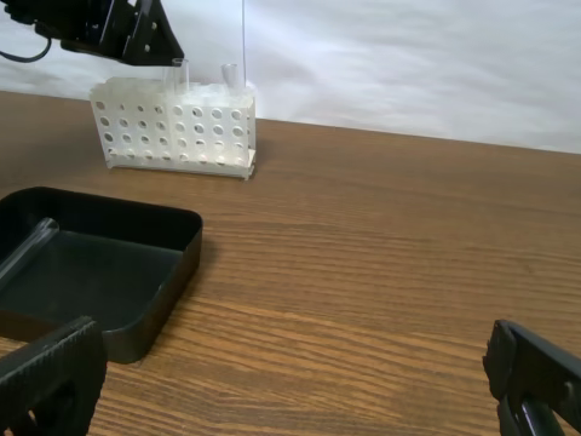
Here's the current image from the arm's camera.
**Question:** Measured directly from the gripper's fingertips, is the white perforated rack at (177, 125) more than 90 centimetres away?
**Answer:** no

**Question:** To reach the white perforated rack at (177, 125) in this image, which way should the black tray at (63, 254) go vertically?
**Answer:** up

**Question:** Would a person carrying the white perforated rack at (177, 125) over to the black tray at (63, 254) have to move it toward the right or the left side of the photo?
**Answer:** left

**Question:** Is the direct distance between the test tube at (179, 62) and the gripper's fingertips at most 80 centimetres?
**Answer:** yes

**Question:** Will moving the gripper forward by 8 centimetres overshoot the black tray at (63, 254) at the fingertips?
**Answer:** no

